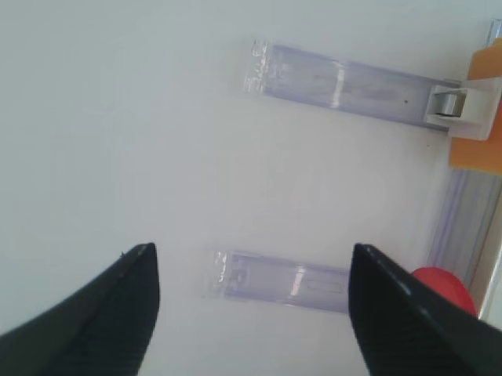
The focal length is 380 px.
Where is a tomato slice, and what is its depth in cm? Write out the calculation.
Pixel: (451, 291)
Edge pixels: (422, 267), (474, 304)
Size in pixels = √((474 − 422)² + (304 − 267)²) = 64 px
Actual size ≈ 4.4 cm
Distance from the camera = focal length × actual size / size in pixels = 380 × 4.4 / 64 = 26.1 cm
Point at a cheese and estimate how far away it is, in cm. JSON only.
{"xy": [486, 103], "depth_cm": 23.5}
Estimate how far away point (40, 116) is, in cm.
26.3
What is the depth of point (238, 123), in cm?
27.5
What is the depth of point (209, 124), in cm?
27.3
